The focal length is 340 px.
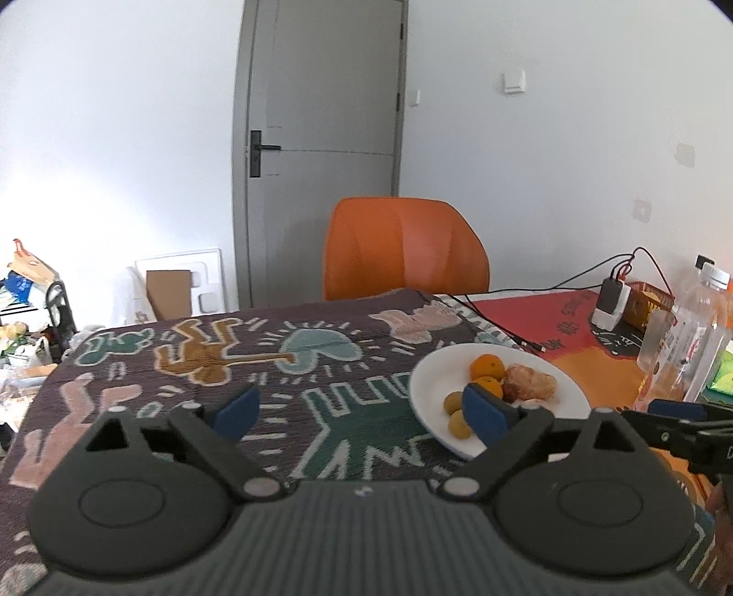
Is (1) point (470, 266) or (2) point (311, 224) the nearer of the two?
(1) point (470, 266)

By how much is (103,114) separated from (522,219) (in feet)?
6.255

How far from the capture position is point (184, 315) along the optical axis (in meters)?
1.560

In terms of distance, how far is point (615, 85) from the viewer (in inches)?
23.09

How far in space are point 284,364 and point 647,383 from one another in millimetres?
477

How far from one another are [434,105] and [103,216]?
1703 millimetres

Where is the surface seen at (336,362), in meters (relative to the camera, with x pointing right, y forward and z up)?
(-0.033, 0.432, -0.071)

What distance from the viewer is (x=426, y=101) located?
4.691ft

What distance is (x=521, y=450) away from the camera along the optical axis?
0.069m

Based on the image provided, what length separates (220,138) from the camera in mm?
1382

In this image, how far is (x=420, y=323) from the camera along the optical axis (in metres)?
0.533

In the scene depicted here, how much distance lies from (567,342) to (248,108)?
1.597m

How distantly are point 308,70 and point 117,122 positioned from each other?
982mm

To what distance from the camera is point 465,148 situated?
4.127 feet

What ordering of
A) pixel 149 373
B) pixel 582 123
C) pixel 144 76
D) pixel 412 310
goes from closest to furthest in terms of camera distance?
1. pixel 149 373
2. pixel 412 310
3. pixel 582 123
4. pixel 144 76

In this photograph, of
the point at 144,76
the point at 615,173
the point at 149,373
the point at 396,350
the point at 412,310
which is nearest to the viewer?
the point at 149,373

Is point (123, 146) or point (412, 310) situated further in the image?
point (123, 146)

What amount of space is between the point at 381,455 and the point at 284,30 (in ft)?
5.987

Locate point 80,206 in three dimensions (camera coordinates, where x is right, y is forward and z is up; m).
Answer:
(-1.406, 1.207, 0.501)

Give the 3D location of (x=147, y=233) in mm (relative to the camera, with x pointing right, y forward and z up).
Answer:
(-1065, 1415, 363)

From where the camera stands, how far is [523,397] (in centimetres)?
35.3

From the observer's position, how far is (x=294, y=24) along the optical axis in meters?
1.243
